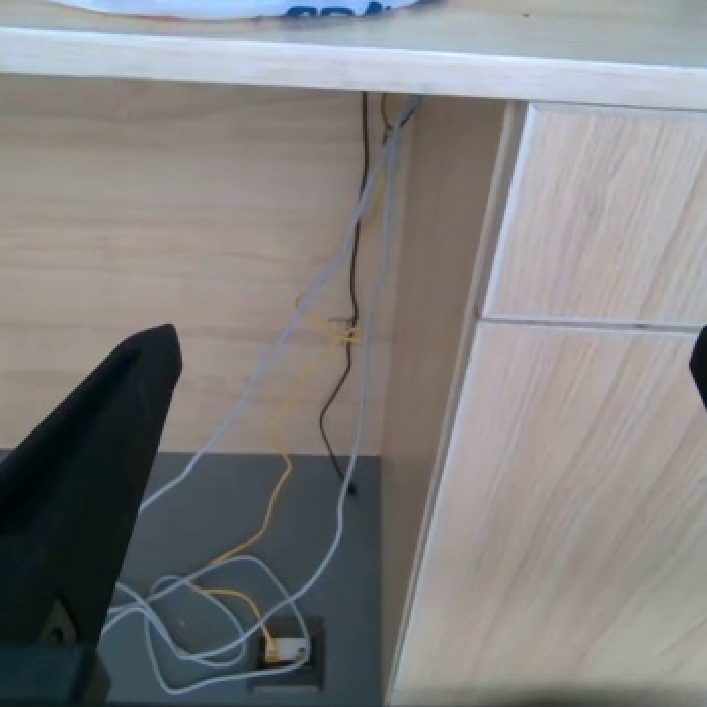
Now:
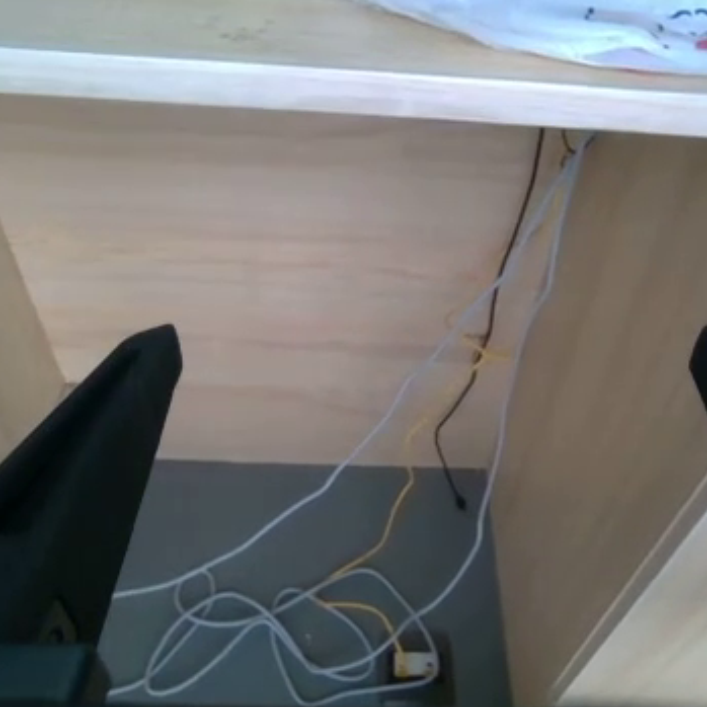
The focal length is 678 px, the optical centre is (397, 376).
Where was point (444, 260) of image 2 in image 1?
[296, 242]
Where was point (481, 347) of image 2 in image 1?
[348, 331]
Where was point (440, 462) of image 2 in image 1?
[326, 450]
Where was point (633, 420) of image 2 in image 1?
[419, 396]
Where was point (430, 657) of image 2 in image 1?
[302, 642]
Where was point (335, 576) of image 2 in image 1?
[215, 563]
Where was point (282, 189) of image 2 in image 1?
[119, 171]
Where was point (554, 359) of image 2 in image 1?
[399, 341]
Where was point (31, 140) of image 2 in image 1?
out of view
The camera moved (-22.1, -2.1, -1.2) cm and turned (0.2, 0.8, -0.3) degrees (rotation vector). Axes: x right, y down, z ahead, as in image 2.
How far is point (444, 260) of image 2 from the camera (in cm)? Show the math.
In image 1: (296, 242)
Lens distortion: small
Without the rotation = (296, 242) rotated by (-0.2, -0.8, 0.3) degrees = (287, 244)
Parallax in x = 287 - 444 = -157 px
Pixels from centre = 287 - 397 = -110 px
Depth = (focal length · move right - pixels from centre · move ahead) / parallax = (678 · (-22.1) - (-110) · (-1.2)) / (-157) = (-14983.8 - 132) / (-157) = -15115.8 / (-157) = 96.3 cm
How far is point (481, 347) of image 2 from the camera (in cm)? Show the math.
In image 1: (348, 331)
Lens distortion: small
Without the rotation = (348, 331) rotated by (-0.2, -0.8, 0.3) degrees = (339, 333)
Parallax in x = 339 - 481 = -142 px
Pixels from centre = 339 - 397 = -58 px
Depth = (focal length · move right - pixels from centre · move ahead) / parallax = (678 · (-22.1) - (-58) · (-1.2)) / (-142) = (-14983.8 - 69.6) / (-142) = -15053.4 / (-142) = 106.0 cm
